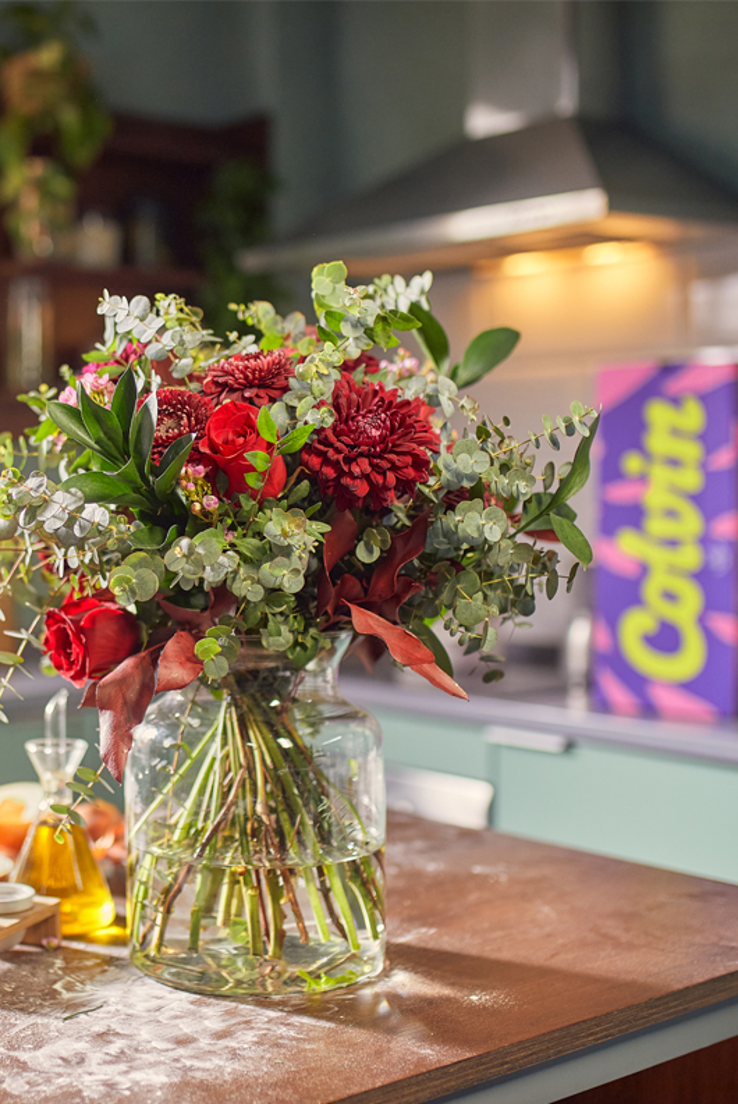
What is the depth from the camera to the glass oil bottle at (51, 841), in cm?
115.4
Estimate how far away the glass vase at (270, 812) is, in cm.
101.3
